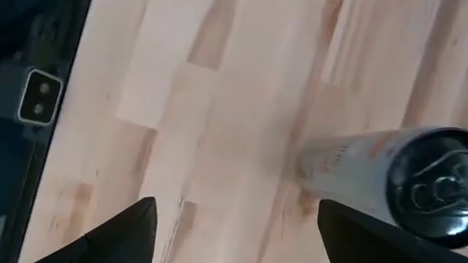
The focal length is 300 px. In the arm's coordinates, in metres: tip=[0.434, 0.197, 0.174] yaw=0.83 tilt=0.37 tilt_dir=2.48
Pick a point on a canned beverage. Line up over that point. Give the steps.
Canned beverage: pixel (420, 177)
Going straight down, the gripper lands at: (233, 180)
Gap right in the image ~ 0.081 m
Gap up in the image ~ 0.011 m
Image right, in the arm's axes = (cos(yaw), sin(yaw)) = (cos(0.83), sin(0.83)) = (0.675, 0.738)
Image up, in the arm's axes = (-sin(yaw), cos(yaw)) = (-0.738, 0.675)
Move = gap right * image right + gap up * image up = 0.081 * (0.675, 0.738) + 0.011 * (-0.738, 0.675) = (0.047, 0.067) m
Target = tip + move = (0.434, 0.197) + (0.047, 0.067) = (0.481, 0.264) m
Distance to move = sqrt(0.047**2 + 0.067**2) = 0.082 m
Lined up before moving (within 0.02 m)? 0.082 >= 0.02, so no
